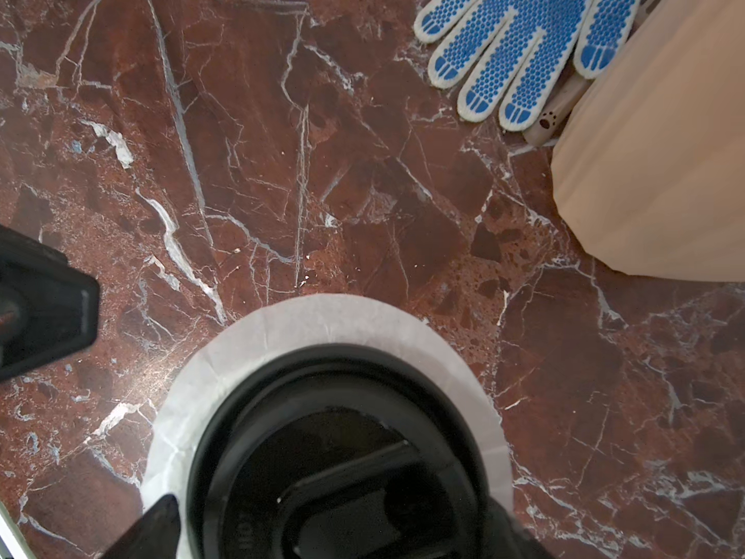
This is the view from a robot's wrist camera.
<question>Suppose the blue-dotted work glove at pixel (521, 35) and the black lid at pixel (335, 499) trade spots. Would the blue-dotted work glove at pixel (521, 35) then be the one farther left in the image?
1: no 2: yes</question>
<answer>2</answer>
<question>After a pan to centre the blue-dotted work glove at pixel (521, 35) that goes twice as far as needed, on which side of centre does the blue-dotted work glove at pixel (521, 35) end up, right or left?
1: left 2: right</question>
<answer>1</answer>
